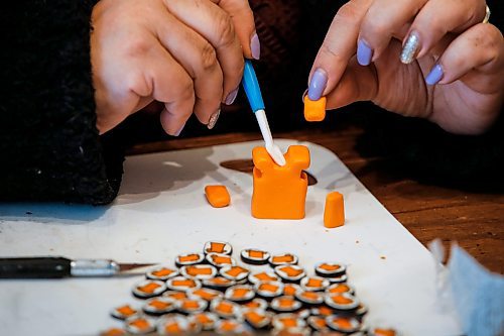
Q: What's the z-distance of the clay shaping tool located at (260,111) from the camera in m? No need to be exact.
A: roughly 0.49 m
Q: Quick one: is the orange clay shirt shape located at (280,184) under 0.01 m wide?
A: no
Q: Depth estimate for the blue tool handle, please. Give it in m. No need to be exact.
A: roughly 0.49 m
